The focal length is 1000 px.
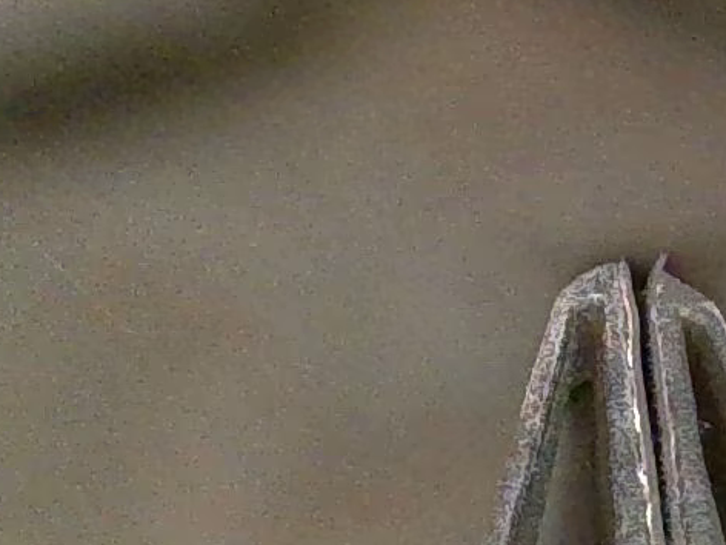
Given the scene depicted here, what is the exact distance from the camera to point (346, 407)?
0.487ft

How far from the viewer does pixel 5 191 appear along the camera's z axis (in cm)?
15.8

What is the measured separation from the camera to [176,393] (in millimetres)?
156

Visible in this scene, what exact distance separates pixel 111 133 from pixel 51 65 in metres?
0.012

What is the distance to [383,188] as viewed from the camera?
0.145 meters

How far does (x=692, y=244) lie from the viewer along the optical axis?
0.131m

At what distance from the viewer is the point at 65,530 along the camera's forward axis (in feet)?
0.523

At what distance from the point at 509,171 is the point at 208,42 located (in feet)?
0.150

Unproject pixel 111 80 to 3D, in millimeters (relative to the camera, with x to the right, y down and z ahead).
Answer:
(-34, -27, 152)

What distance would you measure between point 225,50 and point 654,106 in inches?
2.37

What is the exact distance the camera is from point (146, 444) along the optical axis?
0.516 ft

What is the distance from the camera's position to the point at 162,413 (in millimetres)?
157

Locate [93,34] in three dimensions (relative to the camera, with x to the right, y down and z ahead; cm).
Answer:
(-3.6, -3.2, 14.9)

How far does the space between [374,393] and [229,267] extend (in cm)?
2.8

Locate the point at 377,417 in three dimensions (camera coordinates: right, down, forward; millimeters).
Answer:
(3, 21, 147)

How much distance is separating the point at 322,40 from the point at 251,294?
1.49 inches

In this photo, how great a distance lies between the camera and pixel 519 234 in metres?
0.139

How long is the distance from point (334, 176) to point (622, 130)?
0.041m
